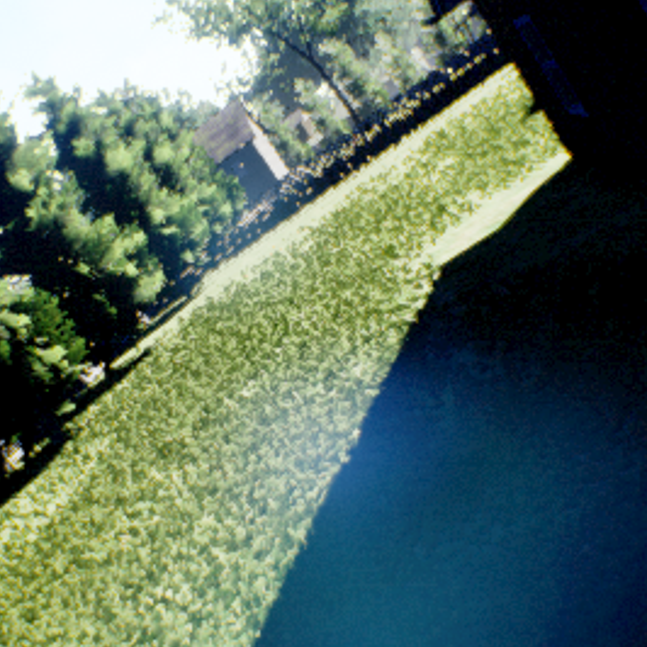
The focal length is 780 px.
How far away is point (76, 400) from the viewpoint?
94.3 ft

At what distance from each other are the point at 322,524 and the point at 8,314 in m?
15.6

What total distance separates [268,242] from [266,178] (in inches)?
1639

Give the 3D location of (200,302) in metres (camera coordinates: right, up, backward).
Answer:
(-5.15, 0.84, -32.03)

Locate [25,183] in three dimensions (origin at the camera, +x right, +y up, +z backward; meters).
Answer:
(-10.24, 4.78, -26.13)

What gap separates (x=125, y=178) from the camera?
118 feet

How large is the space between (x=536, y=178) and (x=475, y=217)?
125 centimetres

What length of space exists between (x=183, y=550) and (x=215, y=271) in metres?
35.1

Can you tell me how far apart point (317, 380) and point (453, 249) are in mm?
3613

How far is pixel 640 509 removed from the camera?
179 inches

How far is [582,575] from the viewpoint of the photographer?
4.39m

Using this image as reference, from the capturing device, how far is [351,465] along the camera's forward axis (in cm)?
753

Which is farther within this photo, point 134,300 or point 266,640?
point 134,300

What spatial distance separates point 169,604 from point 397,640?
3.22 metres

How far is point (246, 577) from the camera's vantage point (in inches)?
266

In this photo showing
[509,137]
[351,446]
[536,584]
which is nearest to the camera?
[536,584]

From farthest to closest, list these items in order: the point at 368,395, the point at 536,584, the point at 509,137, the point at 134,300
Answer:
the point at 134,300
the point at 509,137
the point at 368,395
the point at 536,584

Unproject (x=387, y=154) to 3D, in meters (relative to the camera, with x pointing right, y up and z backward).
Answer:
(3.05, 8.17, -38.03)

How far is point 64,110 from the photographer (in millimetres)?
34199

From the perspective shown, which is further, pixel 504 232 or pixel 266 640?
pixel 504 232

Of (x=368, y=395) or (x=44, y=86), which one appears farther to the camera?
(x=44, y=86)

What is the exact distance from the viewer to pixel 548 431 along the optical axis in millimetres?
5841

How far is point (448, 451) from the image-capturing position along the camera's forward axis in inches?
257
